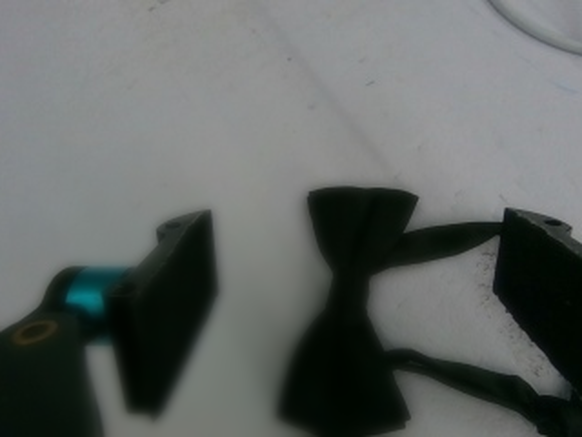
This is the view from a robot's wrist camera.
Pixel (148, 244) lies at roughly 0.179 m from the camera.
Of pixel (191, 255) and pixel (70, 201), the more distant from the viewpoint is pixel (70, 201).
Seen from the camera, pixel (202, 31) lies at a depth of 0.216 m.
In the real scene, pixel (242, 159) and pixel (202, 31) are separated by 0.081 m, point to point.
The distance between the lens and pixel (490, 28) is 0.205 m.
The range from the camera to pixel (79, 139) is 0.200 m.
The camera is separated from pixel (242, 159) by 0.190 m.
